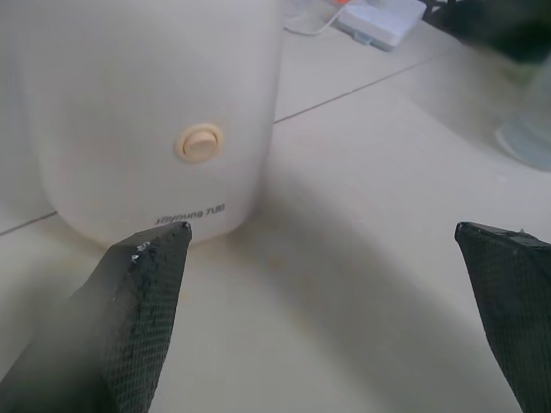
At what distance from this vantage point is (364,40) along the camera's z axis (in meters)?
0.51

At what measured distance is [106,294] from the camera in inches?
2.42

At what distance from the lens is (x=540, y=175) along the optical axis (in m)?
0.40

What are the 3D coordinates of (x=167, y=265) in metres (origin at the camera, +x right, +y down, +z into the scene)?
(-0.023, 0.012, 0.083)

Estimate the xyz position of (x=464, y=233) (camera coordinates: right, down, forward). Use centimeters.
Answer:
(4.6, 0.7, 9.3)

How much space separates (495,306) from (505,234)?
16 millimetres

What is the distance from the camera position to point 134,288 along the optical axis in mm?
66

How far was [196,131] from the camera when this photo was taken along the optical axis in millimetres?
172

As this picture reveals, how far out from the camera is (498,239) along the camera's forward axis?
81mm

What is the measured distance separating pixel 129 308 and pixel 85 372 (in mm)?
12

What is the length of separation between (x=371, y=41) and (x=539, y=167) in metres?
0.26

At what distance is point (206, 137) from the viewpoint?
0.18 metres

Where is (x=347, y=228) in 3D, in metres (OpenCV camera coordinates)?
(0.048, 0.015, 0.263)

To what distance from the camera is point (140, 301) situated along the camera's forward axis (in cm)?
6.8

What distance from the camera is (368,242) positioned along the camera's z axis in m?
0.26
